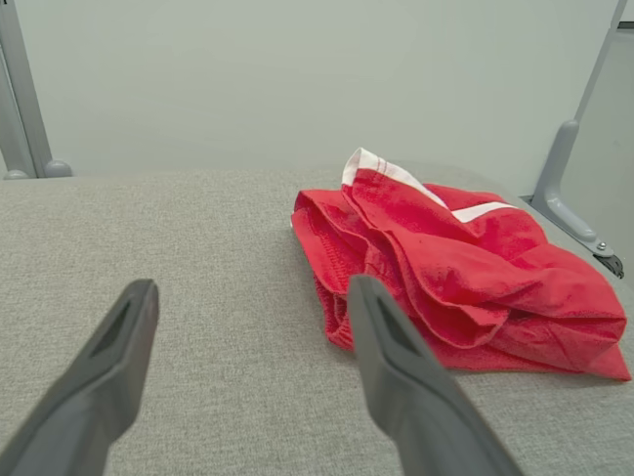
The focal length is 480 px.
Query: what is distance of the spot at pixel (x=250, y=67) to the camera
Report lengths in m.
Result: It's 0.706 m away.
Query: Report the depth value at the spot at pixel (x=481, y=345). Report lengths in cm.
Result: The depth is 25.4 cm.
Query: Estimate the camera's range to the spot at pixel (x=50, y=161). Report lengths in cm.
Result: Roughly 68.4 cm.
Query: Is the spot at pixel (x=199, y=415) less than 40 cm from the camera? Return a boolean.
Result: true
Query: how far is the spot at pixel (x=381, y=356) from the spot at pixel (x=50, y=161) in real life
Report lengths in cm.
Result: It comes to 74.1 cm.
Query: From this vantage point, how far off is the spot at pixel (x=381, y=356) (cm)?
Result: It's 8.6 cm away.
